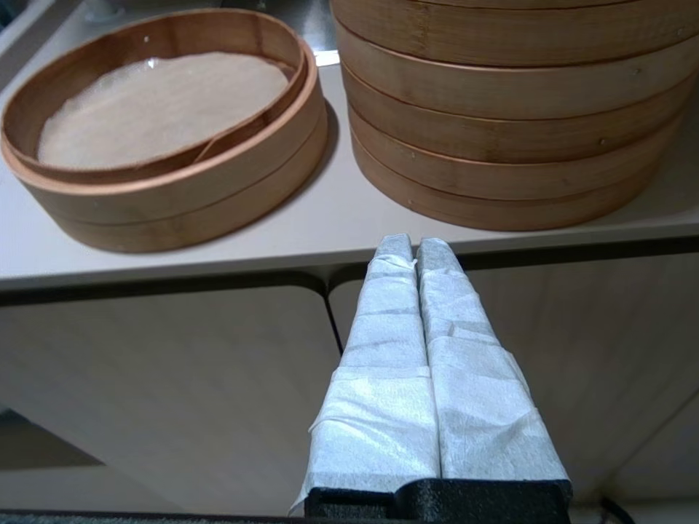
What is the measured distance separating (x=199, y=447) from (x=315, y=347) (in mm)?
359

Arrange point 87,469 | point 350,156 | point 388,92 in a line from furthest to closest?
point 87,469
point 350,156
point 388,92

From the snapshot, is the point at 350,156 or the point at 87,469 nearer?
the point at 350,156

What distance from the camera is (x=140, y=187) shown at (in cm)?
33.4

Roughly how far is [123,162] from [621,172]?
38.8cm

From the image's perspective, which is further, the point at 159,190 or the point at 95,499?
the point at 95,499

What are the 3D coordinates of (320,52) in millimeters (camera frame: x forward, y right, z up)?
(556, -34, 245)

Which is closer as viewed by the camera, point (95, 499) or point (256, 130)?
point (256, 130)

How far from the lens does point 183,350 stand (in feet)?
1.520

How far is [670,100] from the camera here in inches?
11.20

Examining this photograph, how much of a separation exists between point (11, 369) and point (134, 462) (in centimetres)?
33.1

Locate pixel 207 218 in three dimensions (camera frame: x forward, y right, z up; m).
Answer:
(0.365, -0.107, 0.033)

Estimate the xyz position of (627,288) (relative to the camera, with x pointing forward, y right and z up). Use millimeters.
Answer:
(380, 231, -22)

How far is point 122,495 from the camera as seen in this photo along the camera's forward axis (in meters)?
0.980

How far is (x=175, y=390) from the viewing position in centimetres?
53.7

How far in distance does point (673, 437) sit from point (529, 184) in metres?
0.582

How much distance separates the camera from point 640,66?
0.833 feet

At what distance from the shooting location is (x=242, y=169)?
0.352m

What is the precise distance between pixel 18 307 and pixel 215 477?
1.767 ft

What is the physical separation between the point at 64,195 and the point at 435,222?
27.2 cm

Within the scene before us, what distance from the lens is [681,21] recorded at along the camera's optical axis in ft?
0.791

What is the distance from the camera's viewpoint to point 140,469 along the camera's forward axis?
79.0cm

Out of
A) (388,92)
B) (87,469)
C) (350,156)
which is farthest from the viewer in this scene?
(87,469)
